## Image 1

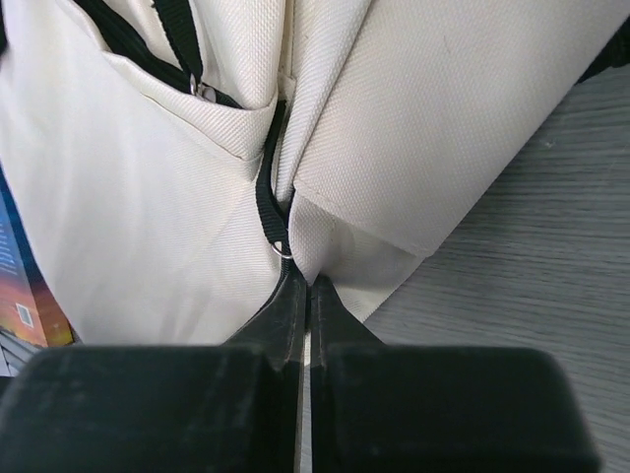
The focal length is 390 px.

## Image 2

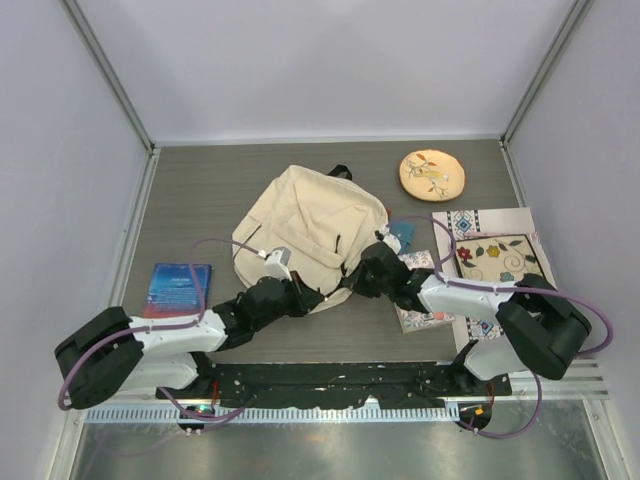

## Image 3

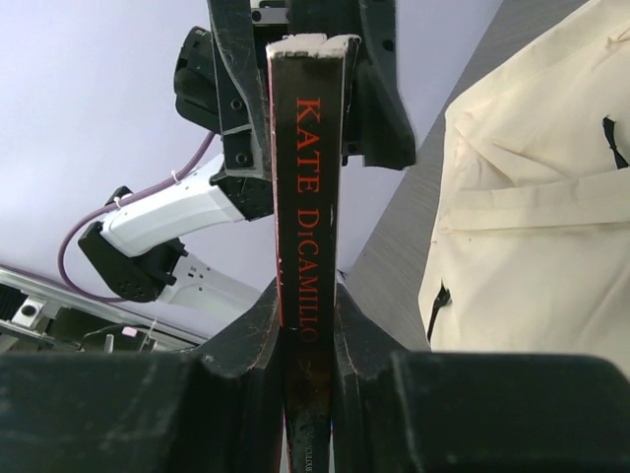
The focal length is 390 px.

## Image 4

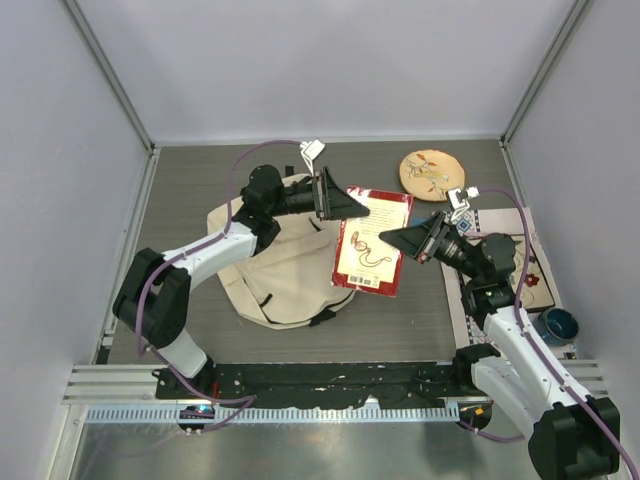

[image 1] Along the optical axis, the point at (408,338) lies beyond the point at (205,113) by 1.2 in.
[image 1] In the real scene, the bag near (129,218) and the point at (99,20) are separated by 4.2 in, point to point.
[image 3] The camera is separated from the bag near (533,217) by 13.7 in.
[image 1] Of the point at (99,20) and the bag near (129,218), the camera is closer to the point at (99,20).
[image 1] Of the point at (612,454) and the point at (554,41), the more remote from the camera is the point at (612,454).
